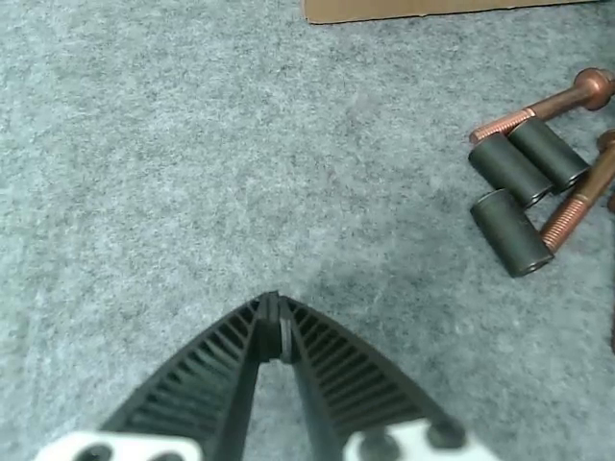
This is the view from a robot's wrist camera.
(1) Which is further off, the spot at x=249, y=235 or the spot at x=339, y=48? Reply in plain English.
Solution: I'd go with the spot at x=339, y=48.
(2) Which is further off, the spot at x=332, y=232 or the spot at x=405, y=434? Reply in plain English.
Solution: I'd go with the spot at x=332, y=232.
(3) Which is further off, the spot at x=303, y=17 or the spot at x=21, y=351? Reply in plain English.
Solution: I'd go with the spot at x=303, y=17.
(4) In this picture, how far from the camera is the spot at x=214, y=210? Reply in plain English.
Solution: Around 19.7 cm.
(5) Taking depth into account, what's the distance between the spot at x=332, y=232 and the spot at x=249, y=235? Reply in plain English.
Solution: Around 3.7 cm, point to point.
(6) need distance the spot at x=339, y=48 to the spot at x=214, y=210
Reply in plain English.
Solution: 11.9 cm or so.
